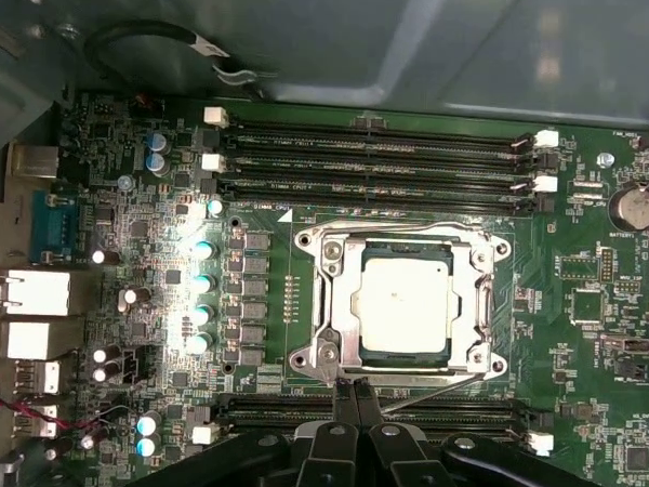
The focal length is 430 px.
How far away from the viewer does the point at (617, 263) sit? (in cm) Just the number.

21.1

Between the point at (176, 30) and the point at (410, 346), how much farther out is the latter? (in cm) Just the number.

4.6

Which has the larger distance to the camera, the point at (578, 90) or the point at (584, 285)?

point at (584, 285)

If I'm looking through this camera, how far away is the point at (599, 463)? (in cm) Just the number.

20.5

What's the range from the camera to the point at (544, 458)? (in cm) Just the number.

20.3

